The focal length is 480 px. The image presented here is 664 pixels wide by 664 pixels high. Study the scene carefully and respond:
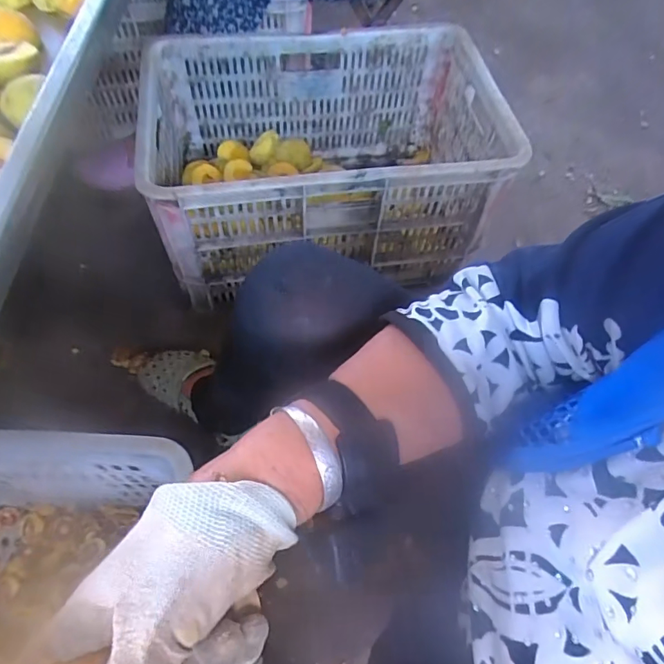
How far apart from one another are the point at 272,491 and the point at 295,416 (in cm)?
4.0

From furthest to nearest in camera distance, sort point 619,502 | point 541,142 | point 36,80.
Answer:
point 541,142 → point 36,80 → point 619,502

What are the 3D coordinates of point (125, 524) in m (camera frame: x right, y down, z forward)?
(-0.261, 0.244, 0.611)

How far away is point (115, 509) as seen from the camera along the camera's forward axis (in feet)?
2.029

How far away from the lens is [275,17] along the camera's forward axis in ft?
2.710

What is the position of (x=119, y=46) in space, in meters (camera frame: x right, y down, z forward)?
(-0.381, -0.512, 0.863)

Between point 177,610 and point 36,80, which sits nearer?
point 177,610

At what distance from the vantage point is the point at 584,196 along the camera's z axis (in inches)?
39.77

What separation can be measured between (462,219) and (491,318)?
46.7cm

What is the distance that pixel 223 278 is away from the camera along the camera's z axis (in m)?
0.744

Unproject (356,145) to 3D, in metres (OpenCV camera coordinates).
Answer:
(0.046, -0.357, 0.923)

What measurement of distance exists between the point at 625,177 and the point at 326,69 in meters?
0.680

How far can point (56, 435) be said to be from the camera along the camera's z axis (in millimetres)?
428

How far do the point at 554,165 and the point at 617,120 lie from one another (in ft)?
0.750

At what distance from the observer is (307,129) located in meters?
0.881

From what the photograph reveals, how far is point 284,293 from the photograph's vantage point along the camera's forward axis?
33.1 cm

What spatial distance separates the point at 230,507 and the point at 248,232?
21.21 inches

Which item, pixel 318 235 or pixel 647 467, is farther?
pixel 318 235

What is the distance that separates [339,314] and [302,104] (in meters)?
0.638

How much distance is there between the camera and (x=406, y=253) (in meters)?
0.784

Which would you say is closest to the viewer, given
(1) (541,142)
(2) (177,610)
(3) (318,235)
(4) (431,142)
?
(2) (177,610)

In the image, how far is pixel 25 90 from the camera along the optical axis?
1.482 feet

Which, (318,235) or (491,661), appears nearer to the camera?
(491,661)
